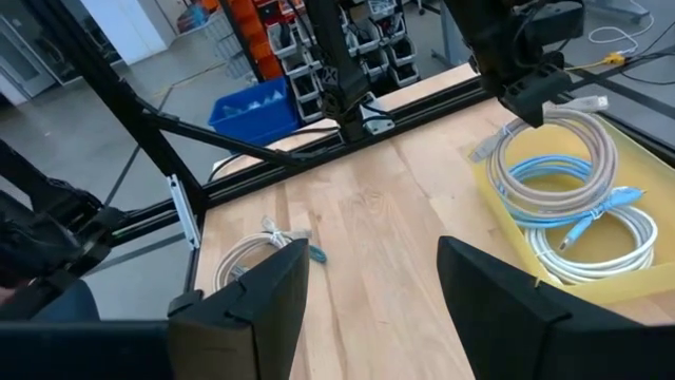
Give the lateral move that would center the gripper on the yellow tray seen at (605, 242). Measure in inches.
right by 12 in
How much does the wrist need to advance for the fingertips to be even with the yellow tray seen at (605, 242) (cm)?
roughly 27 cm
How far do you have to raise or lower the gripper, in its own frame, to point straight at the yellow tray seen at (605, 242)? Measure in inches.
down by 6 in
